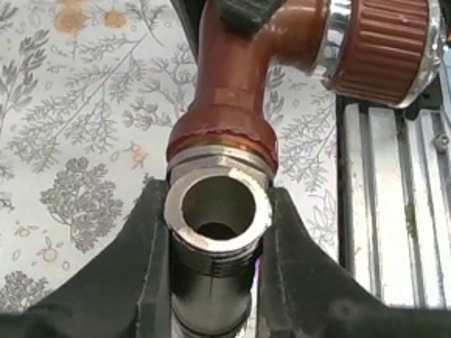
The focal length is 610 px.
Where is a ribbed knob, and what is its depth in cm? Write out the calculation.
Location: (395, 38)
Endpoints: (347, 36), (443, 50)
Span in the image = sqrt((443 - 347)**2 + (50 - 36)**2) = 97 px
Actual span ~ 2.7 cm
Distance from the camera = focal length * actual span / span in the image = 610 * 2.7 / 97 = 17.0 cm
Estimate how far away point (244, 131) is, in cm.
13.8
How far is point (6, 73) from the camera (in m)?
0.496
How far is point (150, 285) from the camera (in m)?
0.086
